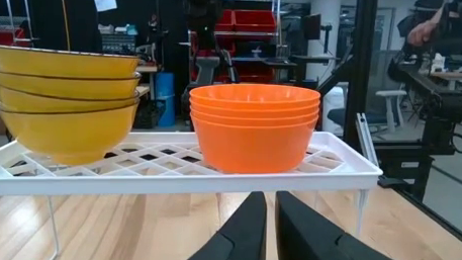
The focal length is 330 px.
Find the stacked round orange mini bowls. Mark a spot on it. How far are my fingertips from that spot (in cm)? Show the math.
Where the fingertips would meet: at (272, 209), depth: about 11.0 cm
Stacked round orange mini bowls: at (255, 123), depth: about 25.0 cm
Ahead = object depth - fingertip depth = 25.0 - 11.0 = 14.0 cm
Right of the fingertips: about 0.0 cm
Down from the fingertips: about -4.0 cm
Distance = sqrt(ahead^2 + right^2 + down^2) = sqrt(14.0^2 + 0.0^2 + (-4.0)^2) = 14.6 cm
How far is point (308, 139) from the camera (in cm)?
28.4
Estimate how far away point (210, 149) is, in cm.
28.1
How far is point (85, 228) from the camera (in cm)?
46.3
